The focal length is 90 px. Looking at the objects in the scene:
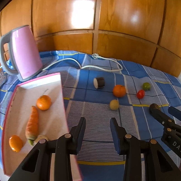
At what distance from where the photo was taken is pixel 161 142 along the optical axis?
126 mm

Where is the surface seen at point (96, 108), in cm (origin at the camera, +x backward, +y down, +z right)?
(-21.1, 4.5, 1.5)

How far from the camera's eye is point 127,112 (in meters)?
0.20

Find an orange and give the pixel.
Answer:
[15,143]

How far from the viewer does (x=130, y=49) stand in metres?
0.40

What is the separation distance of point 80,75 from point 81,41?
23.5cm

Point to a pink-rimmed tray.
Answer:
[60,89]

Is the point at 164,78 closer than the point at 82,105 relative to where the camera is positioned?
No

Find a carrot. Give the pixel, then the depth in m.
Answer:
(32,122), 0.142 m

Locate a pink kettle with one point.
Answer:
[24,53]

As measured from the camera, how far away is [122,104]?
0.23m

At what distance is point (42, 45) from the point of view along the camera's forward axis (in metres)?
0.40

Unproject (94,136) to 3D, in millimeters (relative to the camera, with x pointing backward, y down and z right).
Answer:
(-156, 93, 7)

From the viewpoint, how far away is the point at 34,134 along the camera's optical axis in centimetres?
12.5

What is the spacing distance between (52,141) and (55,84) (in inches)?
8.65

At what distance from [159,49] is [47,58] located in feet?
2.23

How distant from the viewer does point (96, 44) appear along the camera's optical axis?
0.41 m

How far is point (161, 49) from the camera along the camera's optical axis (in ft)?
1.15

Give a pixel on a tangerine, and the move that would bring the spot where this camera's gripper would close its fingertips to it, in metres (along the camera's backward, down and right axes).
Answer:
[43, 102], offset (-0.053, -0.018, -0.122)

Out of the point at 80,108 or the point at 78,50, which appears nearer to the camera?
the point at 80,108

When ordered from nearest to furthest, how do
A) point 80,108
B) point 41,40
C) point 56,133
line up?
point 56,133 → point 80,108 → point 41,40

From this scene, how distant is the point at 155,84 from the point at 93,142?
336mm
